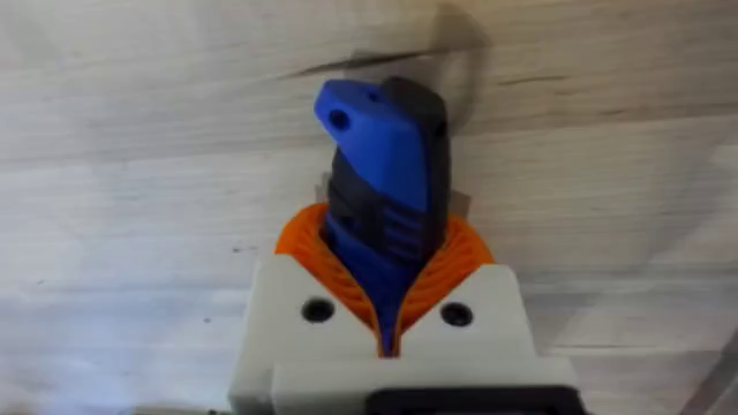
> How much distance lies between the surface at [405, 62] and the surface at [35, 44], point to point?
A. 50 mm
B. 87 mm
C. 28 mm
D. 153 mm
D
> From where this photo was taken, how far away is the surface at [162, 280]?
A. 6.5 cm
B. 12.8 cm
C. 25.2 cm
C
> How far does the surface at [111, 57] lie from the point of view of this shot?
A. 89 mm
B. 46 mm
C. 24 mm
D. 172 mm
D
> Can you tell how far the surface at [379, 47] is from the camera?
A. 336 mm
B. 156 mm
B
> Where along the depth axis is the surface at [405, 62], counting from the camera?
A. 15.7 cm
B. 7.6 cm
A
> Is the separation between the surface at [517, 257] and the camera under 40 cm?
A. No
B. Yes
B
